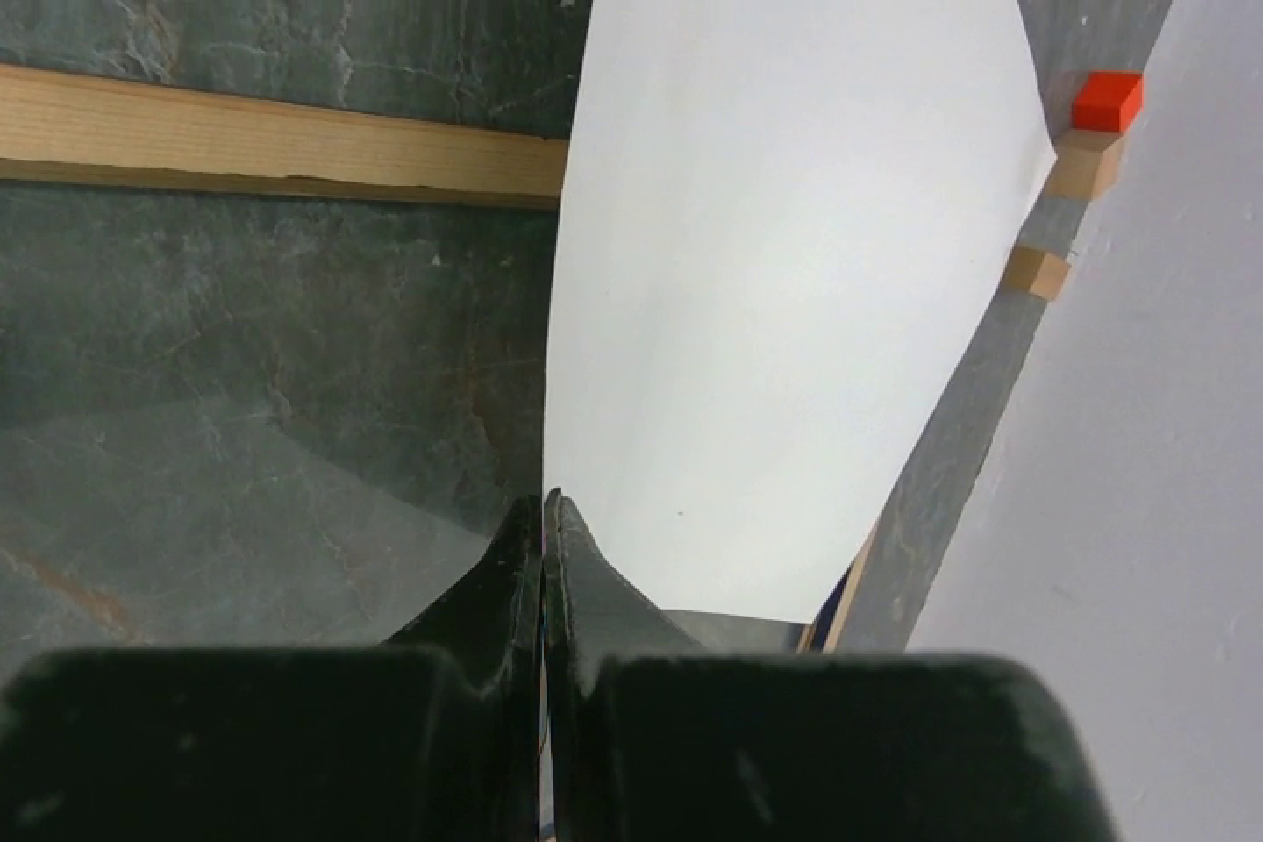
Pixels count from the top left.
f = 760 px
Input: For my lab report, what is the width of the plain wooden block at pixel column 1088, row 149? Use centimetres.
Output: About 3.6 cm, judging by the image.
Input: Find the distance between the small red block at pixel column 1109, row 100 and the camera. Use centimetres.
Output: 42.3 cm from the camera.
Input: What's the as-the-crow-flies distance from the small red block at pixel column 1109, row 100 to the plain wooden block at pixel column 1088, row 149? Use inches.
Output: Approximately 1.3 in.
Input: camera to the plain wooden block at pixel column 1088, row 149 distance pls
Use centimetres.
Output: The camera is 41.9 cm from the plain wooden block at pixel column 1088, row 149.
